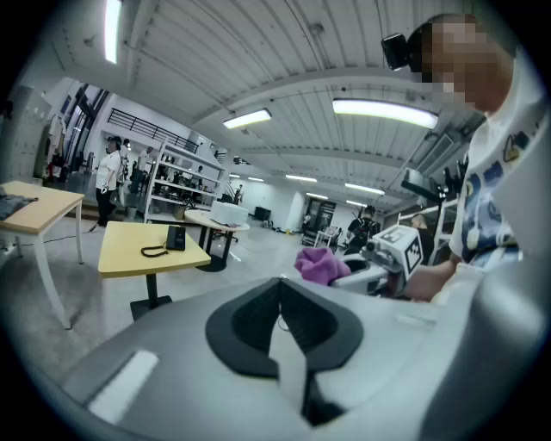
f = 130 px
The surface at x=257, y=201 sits 6.000 m from the camera.
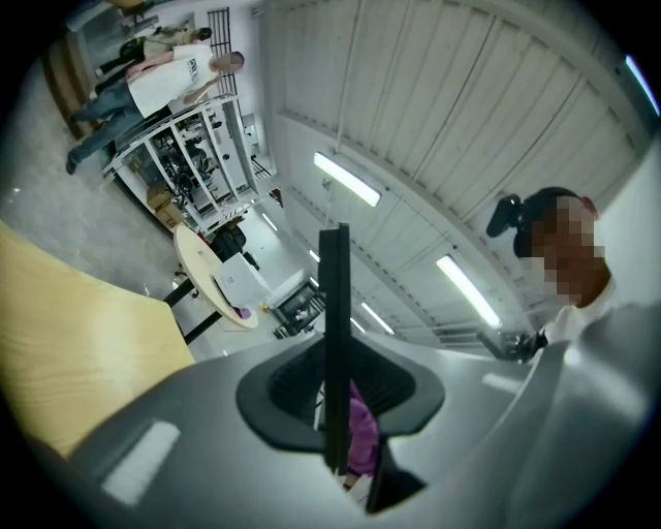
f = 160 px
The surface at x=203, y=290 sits 0.666 m from the camera.
